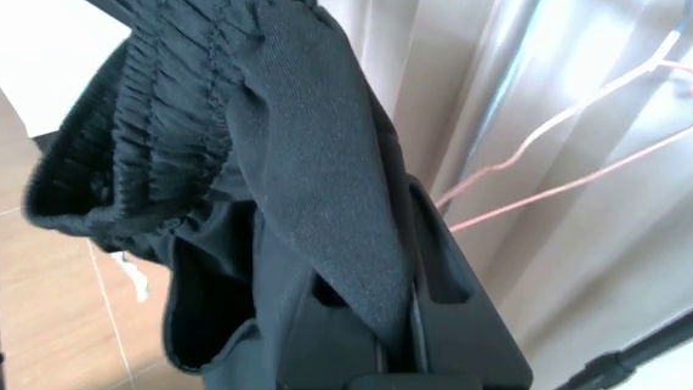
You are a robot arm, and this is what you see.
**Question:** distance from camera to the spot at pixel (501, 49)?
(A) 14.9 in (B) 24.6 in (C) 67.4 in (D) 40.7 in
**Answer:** (B)

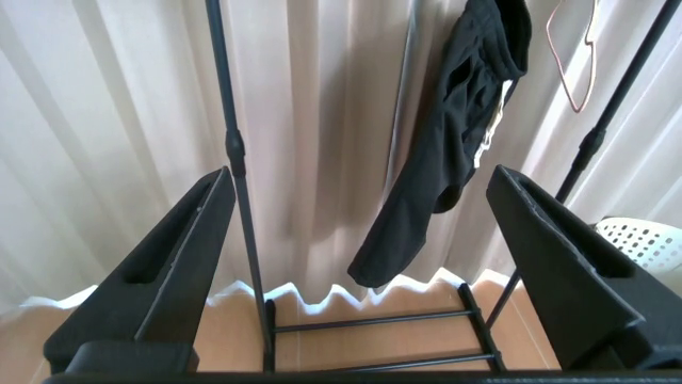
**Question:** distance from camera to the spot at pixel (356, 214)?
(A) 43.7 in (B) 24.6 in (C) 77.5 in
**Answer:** (A)

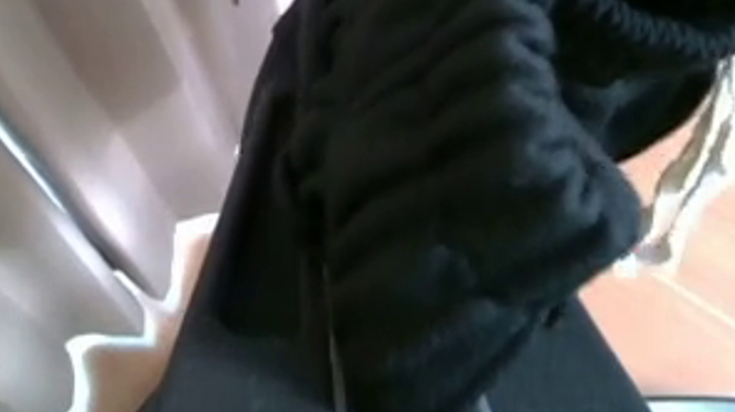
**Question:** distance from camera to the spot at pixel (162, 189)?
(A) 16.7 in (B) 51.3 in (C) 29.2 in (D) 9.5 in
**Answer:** (B)

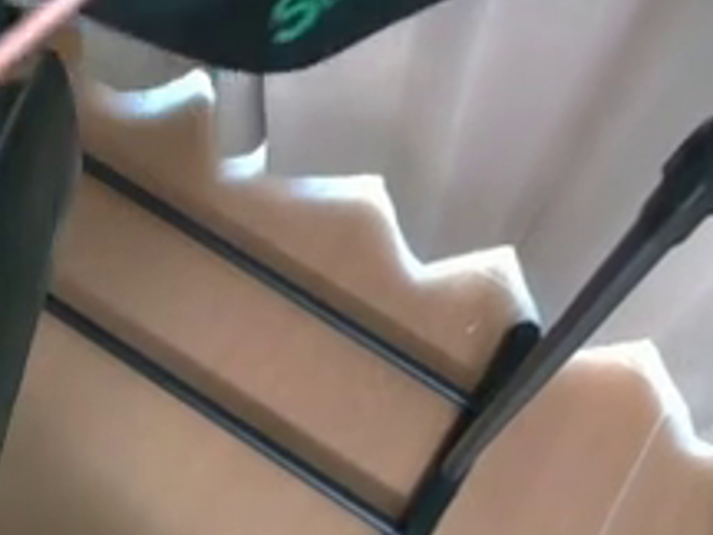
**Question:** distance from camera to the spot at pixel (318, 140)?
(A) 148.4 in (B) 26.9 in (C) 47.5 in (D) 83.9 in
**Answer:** (C)

